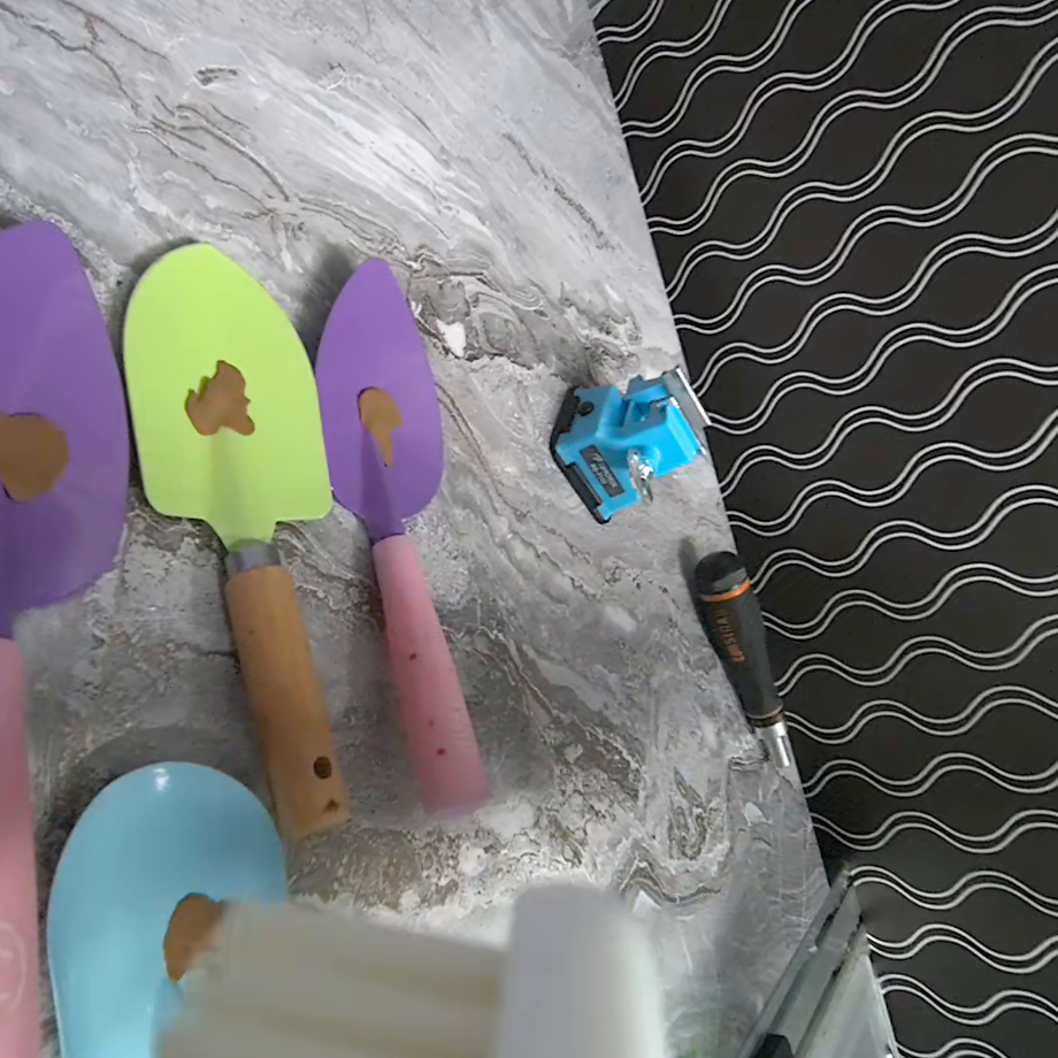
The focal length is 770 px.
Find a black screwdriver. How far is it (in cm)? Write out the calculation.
Position in the image: (730, 610)
Edge pixels: (708, 554), (788, 772)
Apparent size = sqrt((788 - 708)^2 + (772 - 554)^2) = 232 px
Physical size ≈ 17.1 cm
Distance from the camera = focal length * physical size / apparent size = 770 * 17.1 / 232 = 56.8 cm
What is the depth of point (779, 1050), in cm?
46.1
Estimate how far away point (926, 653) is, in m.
0.566
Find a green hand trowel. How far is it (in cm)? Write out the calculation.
Position in the image: (224, 398)
Edge pixels: (199, 245), (291, 839)
Apparent size = sqrt((291 - 199)^2 + (839 - 245)^2) = 601 px
Physical size ≈ 19.5 cm
Distance from the camera = focal length * physical size / apparent size = 770 * 19.5 / 601 = 25.0 cm
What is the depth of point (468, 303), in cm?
40.6
